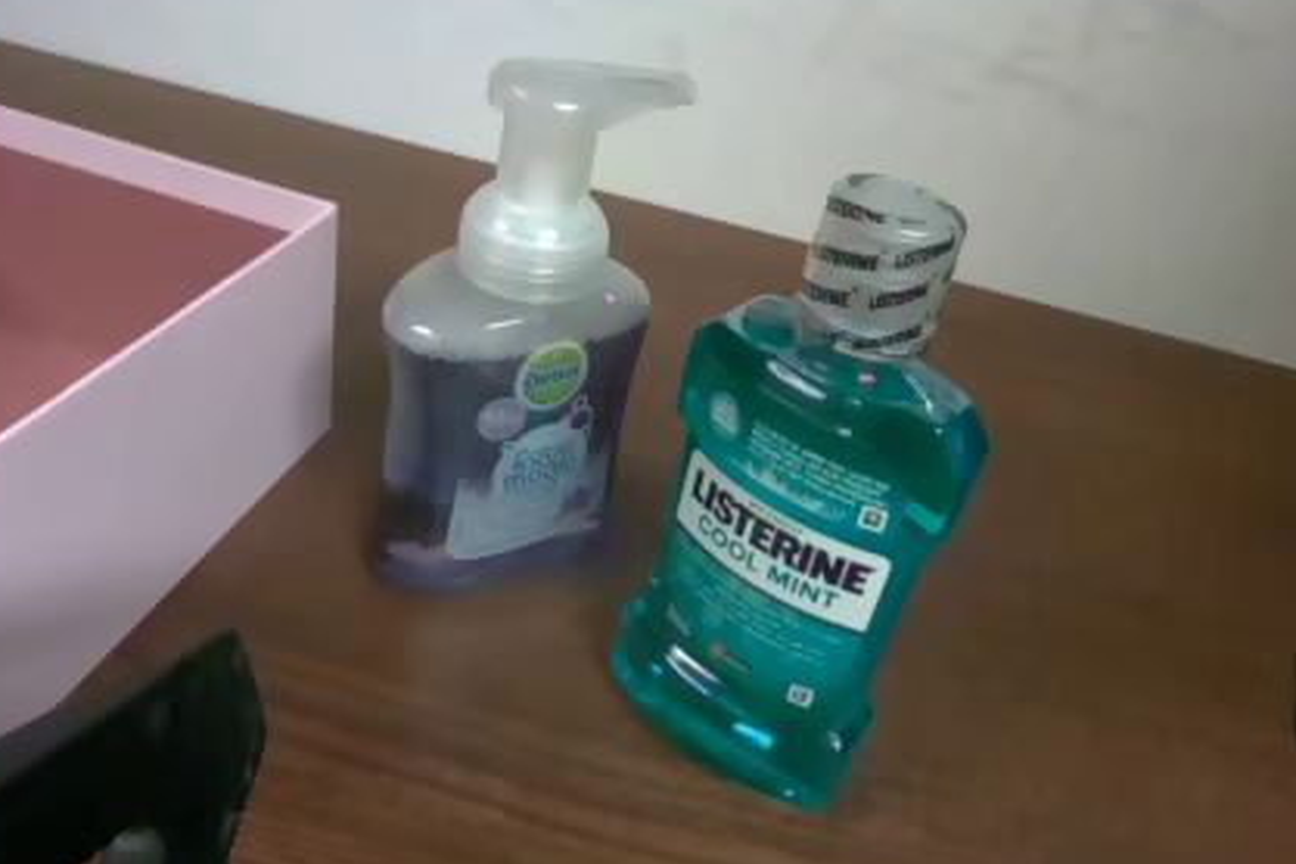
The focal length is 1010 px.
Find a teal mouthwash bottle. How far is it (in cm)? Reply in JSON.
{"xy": [837, 436], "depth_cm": 23.0}
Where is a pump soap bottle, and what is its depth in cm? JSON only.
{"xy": [514, 318], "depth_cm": 28.1}
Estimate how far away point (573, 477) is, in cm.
32.6
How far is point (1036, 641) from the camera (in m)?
0.367
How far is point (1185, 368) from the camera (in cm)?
60.3
